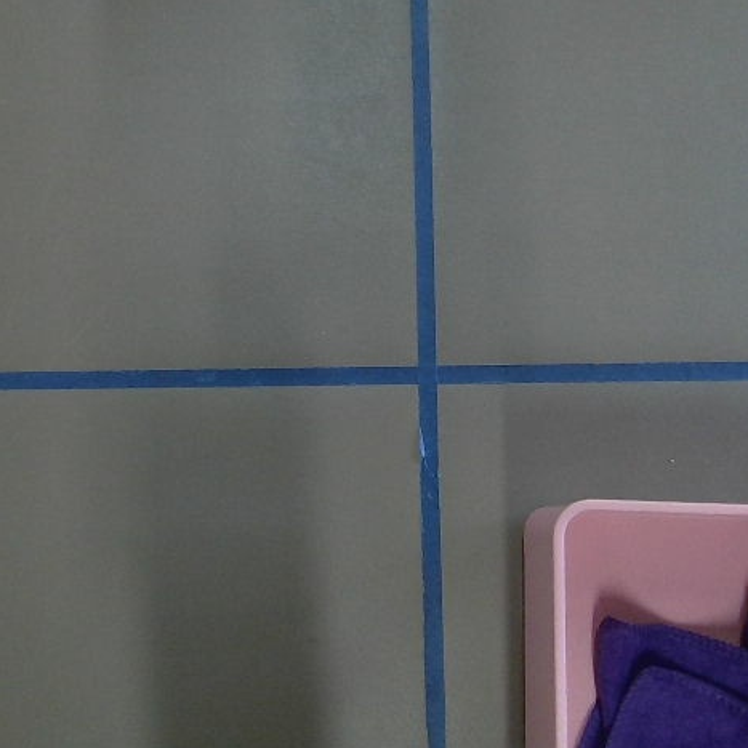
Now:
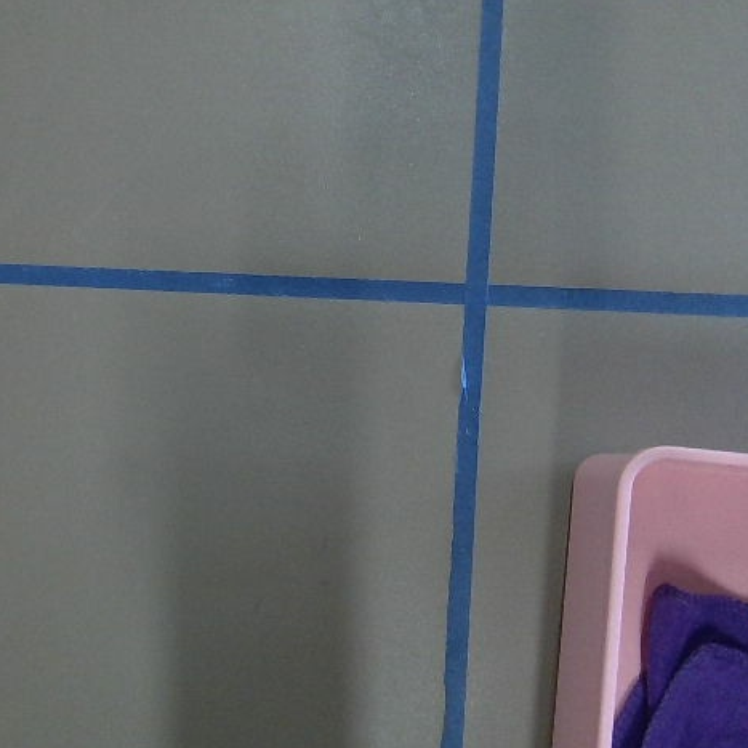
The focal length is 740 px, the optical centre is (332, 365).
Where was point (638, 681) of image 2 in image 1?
[594, 706]
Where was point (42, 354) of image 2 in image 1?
[45, 452]
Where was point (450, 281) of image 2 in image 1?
[404, 364]
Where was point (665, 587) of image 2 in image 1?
[608, 619]
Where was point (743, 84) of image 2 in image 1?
[635, 186]
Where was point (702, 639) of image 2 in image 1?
[644, 664]
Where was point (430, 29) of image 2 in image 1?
[371, 152]
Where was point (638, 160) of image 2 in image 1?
[554, 254]
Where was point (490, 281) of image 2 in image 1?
[439, 362]
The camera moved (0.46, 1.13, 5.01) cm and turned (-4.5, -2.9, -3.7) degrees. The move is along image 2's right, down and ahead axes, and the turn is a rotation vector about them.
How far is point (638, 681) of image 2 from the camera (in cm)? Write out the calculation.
Match in image 1: (594, 706)
Lens distortion: small
With the camera's turn undone = (594, 706) rotated by (4.5, 2.9, 3.7) degrees = (607, 660)
Parallax in x = 607 - 638 = -31 px
Pixels from centre = 607 - 332 = 275 px
Depth = (focal length * move right - pixels from centre * move ahead) / parallax = (740 * 0.46 - 275 * 5.01) / (-31) = (340.4 - 1377.75) / (-31) = -1037.35 / (-31) = 33.5 cm
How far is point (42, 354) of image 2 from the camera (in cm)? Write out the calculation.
Match in image 1: (45, 452)
Lens distortion: small
With the camera's turn undone = (45, 452) rotated by (4.5, 2.9, 3.7) degrees = (86, 375)
Parallax in x = 86 - 42 = 44 px
Pixels from centre = 86 - 332 = -246 px
Depth = (focal length * move right - pixels from centre * move ahead) / parallax = (740 * 0.46 - (-246) * 5.01) / 44 = (340.4 - (-1232.46)) / 44 = 1572.86 / 44 = 35.7 cm
